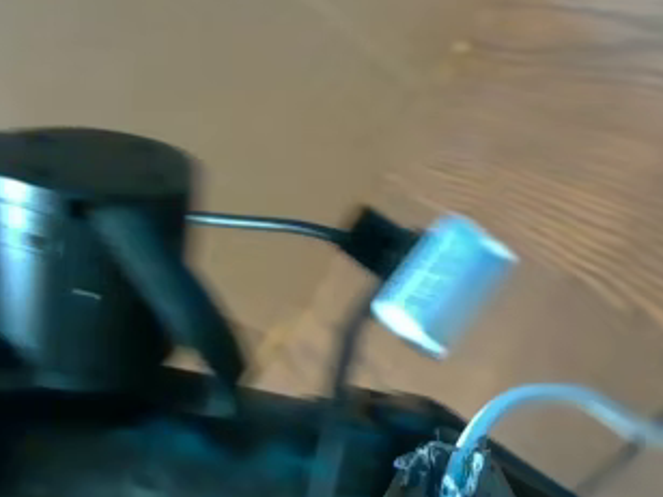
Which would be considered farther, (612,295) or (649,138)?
(649,138)

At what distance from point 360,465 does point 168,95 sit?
0.687 metres

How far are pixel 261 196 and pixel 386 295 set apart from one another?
0.682 metres

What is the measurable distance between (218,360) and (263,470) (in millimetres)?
35

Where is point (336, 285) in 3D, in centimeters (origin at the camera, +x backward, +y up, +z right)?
(-90.1, -4.7, 1.0)

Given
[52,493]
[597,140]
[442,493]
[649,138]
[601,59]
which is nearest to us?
[442,493]

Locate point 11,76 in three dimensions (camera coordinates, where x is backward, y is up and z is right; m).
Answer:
(-0.751, 0.171, -0.314)

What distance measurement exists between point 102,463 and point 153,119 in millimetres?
647

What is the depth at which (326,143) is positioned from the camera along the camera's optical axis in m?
0.894

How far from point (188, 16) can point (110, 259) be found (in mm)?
657

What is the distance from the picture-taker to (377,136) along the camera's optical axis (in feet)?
3.014

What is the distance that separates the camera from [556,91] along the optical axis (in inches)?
28.66

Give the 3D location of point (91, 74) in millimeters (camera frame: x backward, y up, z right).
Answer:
(-775, 181, -246)

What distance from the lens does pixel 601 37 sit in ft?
2.327

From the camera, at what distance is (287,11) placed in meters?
0.824

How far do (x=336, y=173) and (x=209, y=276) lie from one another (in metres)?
0.206

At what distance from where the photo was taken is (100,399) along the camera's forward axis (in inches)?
8.62

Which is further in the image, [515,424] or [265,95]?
[265,95]

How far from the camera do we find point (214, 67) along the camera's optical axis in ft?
2.674

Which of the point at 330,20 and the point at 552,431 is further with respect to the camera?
the point at 330,20

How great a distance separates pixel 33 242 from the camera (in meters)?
0.185

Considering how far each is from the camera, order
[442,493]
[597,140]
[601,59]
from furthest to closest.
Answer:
[601,59]
[597,140]
[442,493]

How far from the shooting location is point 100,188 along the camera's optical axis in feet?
0.612
